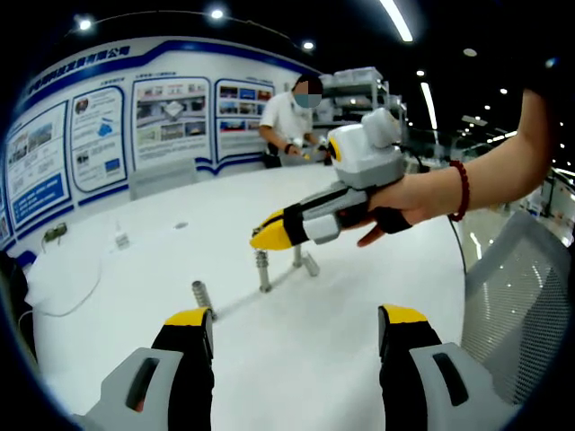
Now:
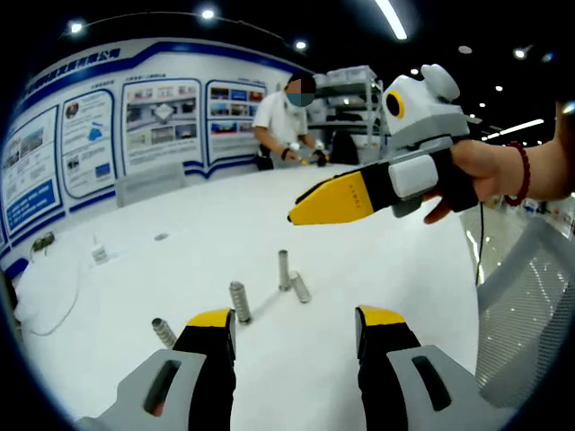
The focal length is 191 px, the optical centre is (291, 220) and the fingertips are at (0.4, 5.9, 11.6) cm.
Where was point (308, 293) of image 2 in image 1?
[317, 267]
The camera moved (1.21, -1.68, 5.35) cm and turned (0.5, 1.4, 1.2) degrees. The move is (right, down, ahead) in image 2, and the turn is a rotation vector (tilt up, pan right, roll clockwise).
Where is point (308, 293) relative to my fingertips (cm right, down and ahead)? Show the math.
Match in image 1: (317, 267)
Lens distortion: too large to triangulate
Depth by eye ~ 22.8 cm
Right of the camera ~ 2.1 cm
Down from the camera ~ 9.2 cm
Offset = (right, down, depth) - fingertips = (2.1, 9.2, 22.8) - (0.4, 5.9, 11.6) = (1.7, 3.3, 11.2) cm
Between the fingers? no
